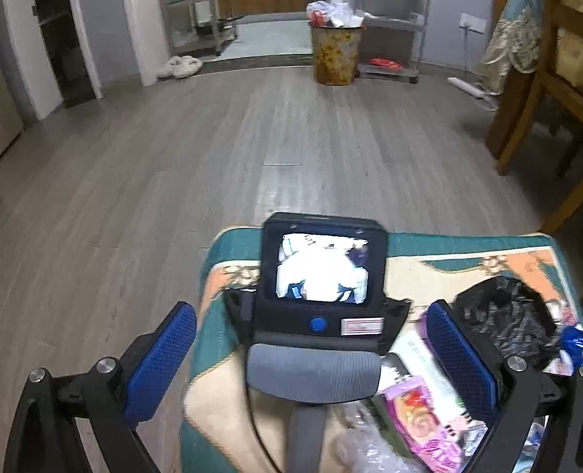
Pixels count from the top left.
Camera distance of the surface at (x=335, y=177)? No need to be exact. Roughly 77 centimetres from the viewpoint.
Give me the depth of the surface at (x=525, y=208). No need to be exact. I'd estimate 67 centimetres.
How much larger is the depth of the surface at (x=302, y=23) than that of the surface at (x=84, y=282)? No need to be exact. About 166 centimetres further away.
